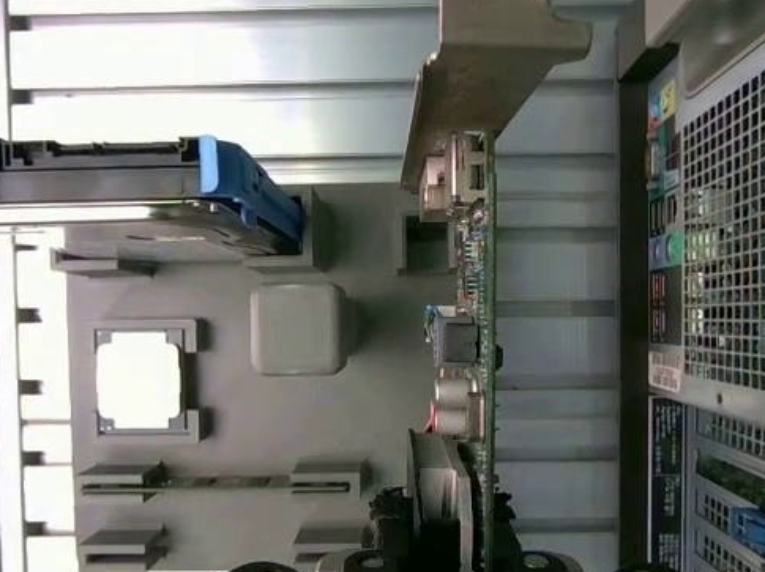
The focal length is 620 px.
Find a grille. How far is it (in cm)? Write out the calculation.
Position in the image: (756, 235)
Edge pixels: (740, 85), (740, 385)
Size in pixels = 385 - 85 = 300 px
Actual size ≈ 11.1 cm
Distance = focal length · actual size / size in pixels = 620 · 11.1 / 300 = 22.9 cm
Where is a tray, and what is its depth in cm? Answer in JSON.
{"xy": [227, 424], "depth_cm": 33.5}
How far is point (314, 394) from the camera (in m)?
0.334
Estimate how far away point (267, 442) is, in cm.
33.5
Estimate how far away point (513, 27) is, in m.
0.100
